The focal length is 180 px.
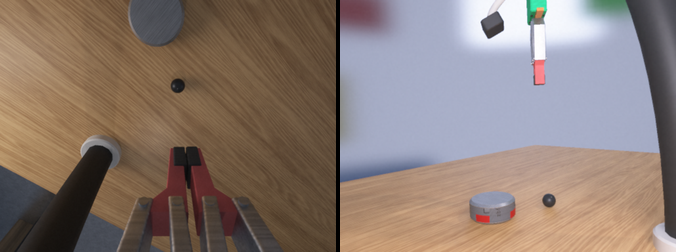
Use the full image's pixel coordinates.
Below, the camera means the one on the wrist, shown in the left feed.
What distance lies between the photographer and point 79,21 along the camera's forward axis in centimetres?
30.3

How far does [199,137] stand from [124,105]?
0.178m

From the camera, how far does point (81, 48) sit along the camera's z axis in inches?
12.73

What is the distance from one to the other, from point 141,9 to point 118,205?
1.606 feet

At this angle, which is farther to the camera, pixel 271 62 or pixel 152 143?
pixel 152 143

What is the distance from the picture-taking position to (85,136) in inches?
16.23

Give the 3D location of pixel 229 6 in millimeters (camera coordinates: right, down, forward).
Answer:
(98, -191, 286)

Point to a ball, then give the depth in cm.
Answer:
(177, 85), 32.2 cm

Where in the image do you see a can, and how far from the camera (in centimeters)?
(156,20), 26.8 centimeters

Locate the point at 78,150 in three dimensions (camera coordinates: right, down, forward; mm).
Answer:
(-217, 59, 431)

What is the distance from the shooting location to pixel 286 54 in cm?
31.6

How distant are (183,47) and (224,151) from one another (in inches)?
9.68

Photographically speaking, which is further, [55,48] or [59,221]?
[55,48]

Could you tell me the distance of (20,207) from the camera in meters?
1.961

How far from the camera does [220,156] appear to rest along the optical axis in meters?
0.426

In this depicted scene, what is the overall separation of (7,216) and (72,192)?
261.4 centimetres

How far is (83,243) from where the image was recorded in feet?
7.381

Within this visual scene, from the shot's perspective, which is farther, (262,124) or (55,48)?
(262,124)

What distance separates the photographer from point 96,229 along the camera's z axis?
6.905ft
